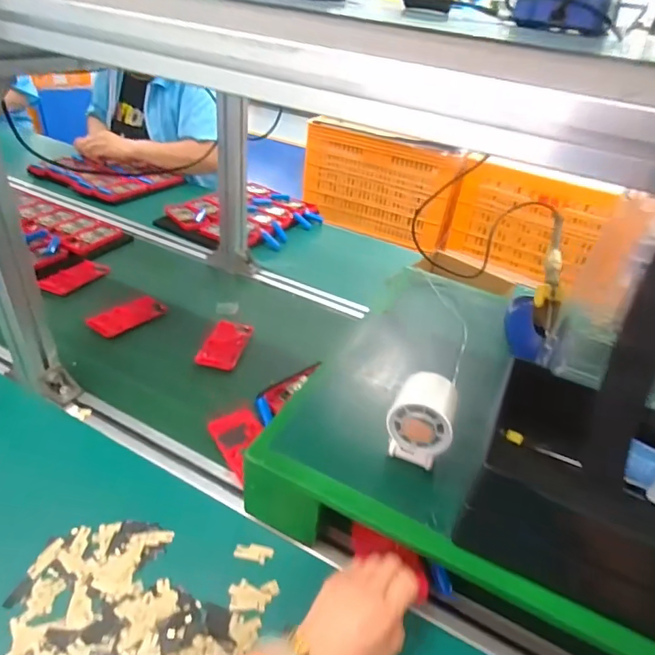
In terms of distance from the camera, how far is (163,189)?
126.4cm

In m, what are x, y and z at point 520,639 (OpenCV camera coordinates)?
(0.190, 0.307, 0.472)

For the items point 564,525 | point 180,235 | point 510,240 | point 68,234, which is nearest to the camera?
point 564,525

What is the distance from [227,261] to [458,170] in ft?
3.77

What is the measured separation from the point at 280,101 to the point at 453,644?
0.50 m

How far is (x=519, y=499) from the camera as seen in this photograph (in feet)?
1.75

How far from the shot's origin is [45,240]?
0.94 metres

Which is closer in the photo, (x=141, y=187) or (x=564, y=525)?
(x=564, y=525)

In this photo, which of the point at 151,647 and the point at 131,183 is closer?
the point at 151,647

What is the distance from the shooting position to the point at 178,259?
987 millimetres

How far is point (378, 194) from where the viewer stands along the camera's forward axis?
1919mm

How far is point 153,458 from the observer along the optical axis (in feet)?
1.96

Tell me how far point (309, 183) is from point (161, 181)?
80.3 cm

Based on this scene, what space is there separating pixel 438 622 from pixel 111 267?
2.684 ft

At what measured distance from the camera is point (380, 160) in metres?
1.84

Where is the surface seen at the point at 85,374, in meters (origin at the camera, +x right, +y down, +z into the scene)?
(-0.363, 0.070, 0.721)

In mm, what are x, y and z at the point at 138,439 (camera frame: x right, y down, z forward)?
(-246, 147, 625)

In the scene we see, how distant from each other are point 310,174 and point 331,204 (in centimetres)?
14.4

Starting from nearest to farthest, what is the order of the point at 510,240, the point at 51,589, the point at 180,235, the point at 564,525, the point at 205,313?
the point at 51,589 → the point at 564,525 → the point at 205,313 → the point at 180,235 → the point at 510,240

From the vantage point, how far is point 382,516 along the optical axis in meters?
0.47

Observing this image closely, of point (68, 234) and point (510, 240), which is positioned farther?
point (510, 240)

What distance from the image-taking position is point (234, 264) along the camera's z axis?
96.7 cm

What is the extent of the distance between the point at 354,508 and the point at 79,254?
2.495 ft
